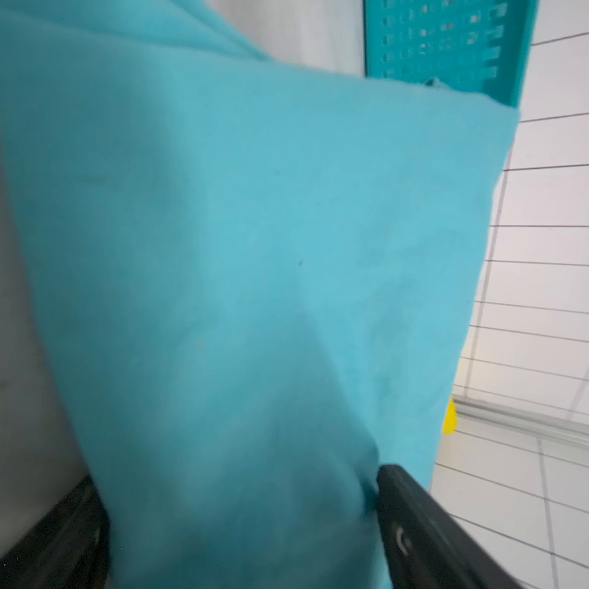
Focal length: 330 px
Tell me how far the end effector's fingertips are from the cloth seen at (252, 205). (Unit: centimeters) 7.4 cm
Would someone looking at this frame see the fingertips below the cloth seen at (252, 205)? yes
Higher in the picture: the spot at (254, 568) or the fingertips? the fingertips
